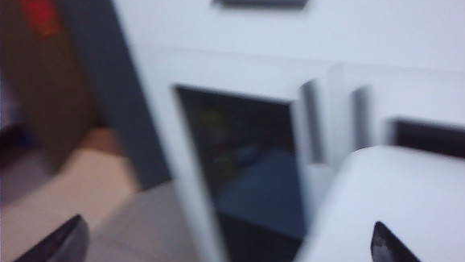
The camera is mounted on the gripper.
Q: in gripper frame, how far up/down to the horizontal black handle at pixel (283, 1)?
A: Down by 0.077 m
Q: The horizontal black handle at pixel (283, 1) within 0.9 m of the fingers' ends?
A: Yes
